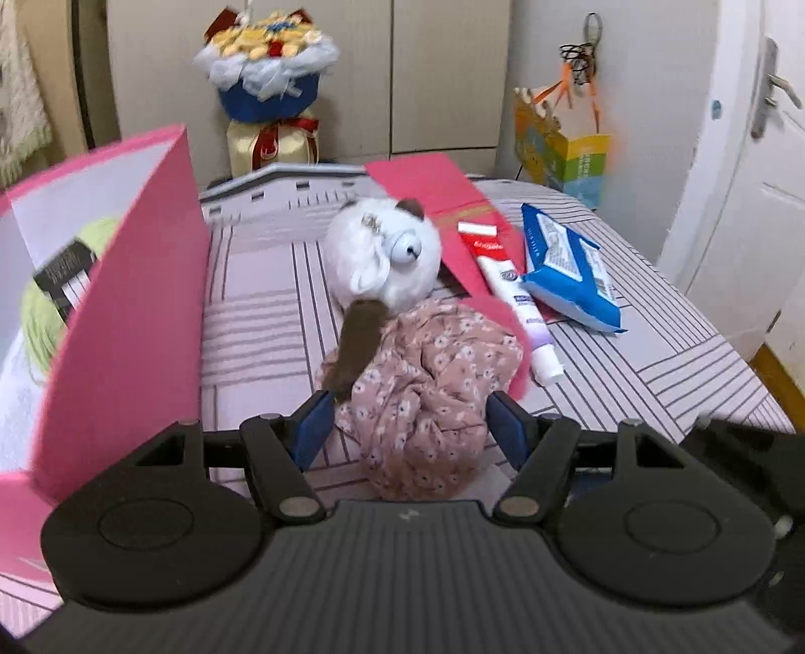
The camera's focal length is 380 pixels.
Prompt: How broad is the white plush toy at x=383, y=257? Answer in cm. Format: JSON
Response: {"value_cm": 6.8}

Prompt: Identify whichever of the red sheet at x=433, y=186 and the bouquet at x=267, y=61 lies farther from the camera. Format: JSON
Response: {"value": "bouquet"}

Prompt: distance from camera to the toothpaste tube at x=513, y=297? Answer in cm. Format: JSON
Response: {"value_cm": 22.5}

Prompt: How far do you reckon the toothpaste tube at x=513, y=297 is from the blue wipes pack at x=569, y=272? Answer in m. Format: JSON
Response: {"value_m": 0.046}

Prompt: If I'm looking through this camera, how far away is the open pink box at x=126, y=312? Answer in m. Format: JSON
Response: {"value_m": 0.105}

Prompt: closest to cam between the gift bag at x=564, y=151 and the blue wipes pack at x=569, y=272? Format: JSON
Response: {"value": "blue wipes pack"}

